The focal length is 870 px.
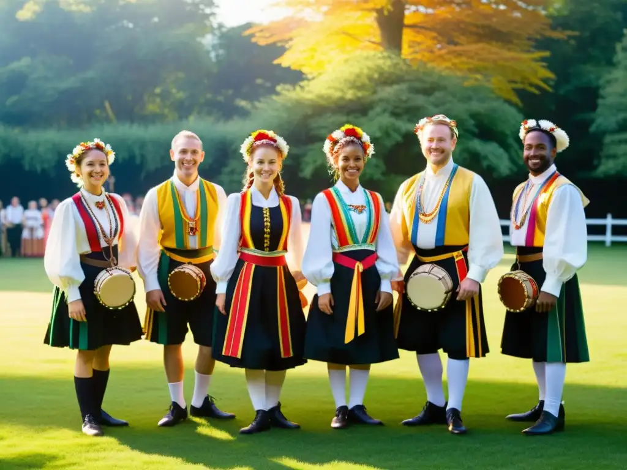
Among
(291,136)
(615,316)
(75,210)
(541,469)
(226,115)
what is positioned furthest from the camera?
(226,115)

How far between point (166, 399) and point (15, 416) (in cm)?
93

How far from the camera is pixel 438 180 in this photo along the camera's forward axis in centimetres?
486

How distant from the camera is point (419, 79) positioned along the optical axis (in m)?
22.5

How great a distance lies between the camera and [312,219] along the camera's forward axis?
15.5 feet

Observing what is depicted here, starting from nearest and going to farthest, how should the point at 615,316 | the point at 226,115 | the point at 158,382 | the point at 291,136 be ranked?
the point at 158,382, the point at 615,316, the point at 291,136, the point at 226,115

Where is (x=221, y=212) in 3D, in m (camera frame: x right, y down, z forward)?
(-0.54, -0.13, 5.11)

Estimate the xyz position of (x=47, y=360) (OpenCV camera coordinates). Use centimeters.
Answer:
(-210, 99, 683)

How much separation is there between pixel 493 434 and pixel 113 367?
3199 mm

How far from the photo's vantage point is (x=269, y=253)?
4762mm

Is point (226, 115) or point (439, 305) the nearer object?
point (439, 305)

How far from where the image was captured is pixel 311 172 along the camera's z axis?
2255 centimetres

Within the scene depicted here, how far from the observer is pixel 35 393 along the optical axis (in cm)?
566

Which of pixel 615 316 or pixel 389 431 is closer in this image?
pixel 389 431

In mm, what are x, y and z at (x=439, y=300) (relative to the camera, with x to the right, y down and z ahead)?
(670, 350, 4605)

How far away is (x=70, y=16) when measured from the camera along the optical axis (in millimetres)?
30172

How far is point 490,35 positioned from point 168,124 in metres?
9.97

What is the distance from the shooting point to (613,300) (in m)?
10.5

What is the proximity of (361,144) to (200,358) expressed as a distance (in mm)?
1551

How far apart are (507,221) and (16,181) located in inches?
539

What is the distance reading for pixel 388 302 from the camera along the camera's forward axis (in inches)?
185

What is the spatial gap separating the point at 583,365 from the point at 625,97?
1910 centimetres
